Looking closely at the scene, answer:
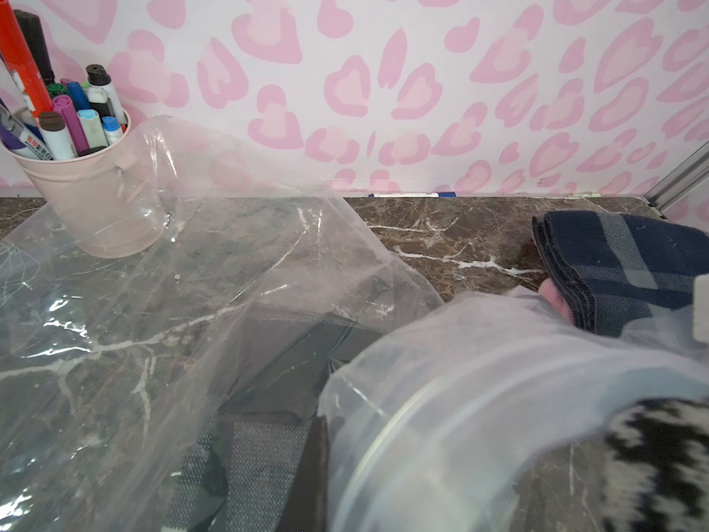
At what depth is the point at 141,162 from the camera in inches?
10.49

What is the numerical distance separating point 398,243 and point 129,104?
0.348 meters

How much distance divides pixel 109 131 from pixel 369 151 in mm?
301

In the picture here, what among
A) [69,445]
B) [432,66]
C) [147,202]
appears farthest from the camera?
[432,66]

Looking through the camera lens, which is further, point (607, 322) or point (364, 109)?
point (364, 109)

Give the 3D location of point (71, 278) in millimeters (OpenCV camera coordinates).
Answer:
(-287, 12, 277)

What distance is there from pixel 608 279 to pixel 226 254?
424 millimetres

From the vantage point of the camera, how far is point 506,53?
0.371m

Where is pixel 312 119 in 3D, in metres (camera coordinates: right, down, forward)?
(-0.055, -0.173, 0.373)

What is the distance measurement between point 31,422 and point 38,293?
0.384 feet

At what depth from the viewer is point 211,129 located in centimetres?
35.0

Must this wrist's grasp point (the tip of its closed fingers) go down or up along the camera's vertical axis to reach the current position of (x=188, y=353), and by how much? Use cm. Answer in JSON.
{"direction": "down", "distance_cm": 2.6}

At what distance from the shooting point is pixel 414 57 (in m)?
0.348

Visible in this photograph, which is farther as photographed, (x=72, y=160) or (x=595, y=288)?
(x=595, y=288)

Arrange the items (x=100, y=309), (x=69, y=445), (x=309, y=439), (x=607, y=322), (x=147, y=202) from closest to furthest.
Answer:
(x=309, y=439) < (x=69, y=445) < (x=100, y=309) < (x=147, y=202) < (x=607, y=322)

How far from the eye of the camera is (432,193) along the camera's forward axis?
0.480 metres

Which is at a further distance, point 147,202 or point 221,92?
point 221,92

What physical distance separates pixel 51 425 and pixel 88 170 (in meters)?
0.192

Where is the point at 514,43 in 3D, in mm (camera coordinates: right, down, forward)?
(185, -244, 364)

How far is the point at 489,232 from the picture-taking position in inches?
17.78

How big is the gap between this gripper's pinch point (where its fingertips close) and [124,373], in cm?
24.5

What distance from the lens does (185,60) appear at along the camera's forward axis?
0.294 m

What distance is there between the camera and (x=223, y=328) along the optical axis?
0.284 meters

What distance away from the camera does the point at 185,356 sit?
0.262m

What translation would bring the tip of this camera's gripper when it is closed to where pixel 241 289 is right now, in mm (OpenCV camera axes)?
(-115, -26, 217)

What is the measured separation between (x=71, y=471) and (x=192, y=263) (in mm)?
187

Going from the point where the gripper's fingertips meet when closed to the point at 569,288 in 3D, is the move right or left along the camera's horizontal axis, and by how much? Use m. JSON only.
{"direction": "right", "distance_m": 0.250}
